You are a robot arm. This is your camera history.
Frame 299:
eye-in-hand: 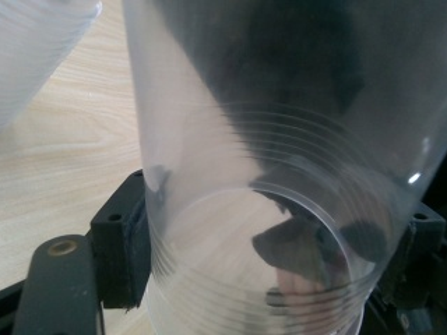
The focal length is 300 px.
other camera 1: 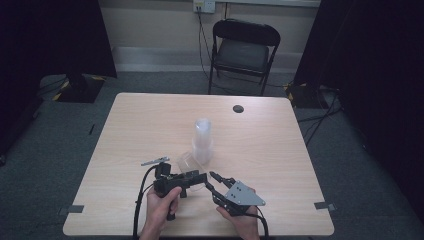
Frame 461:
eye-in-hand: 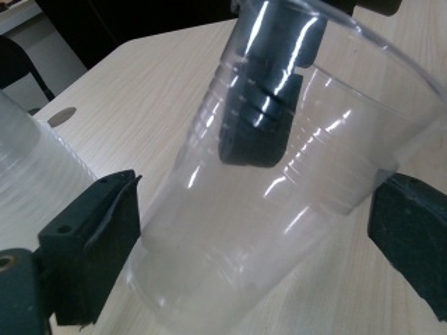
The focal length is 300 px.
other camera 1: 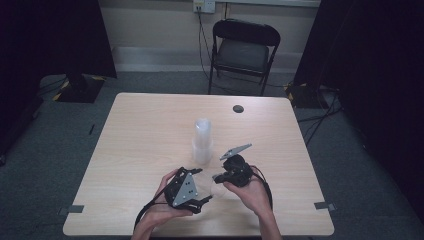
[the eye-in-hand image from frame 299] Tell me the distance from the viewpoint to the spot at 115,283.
The spot at 115,283 sits about 7.2 centimetres away.
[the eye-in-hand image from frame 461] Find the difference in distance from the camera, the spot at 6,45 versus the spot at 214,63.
48.1 centimetres behind.
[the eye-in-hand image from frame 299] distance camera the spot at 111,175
Estimated at 23.0 centimetres.
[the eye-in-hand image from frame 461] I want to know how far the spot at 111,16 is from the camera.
The camera is 131.2 centimetres from the spot at 111,16.
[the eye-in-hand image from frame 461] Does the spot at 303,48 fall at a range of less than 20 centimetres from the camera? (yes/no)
yes
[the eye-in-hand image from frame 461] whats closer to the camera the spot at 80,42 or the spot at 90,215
It's the spot at 90,215.
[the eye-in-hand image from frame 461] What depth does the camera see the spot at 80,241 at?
Its depth is about 6.4 centimetres.
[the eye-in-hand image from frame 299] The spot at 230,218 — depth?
Close to 6.8 centimetres.
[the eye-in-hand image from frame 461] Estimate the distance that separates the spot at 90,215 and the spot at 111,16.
Estimated: 148.3 centimetres.
